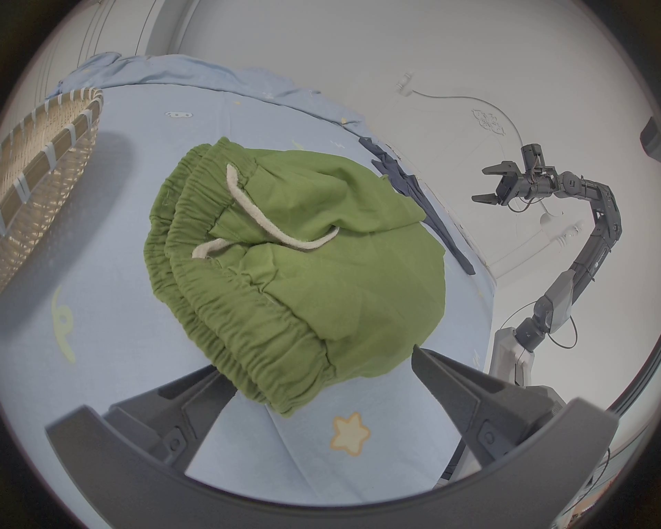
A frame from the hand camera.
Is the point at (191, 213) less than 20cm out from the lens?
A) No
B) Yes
B)
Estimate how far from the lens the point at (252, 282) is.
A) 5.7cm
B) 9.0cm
B)
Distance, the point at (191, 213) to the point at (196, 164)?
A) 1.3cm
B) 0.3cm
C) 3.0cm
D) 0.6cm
C)
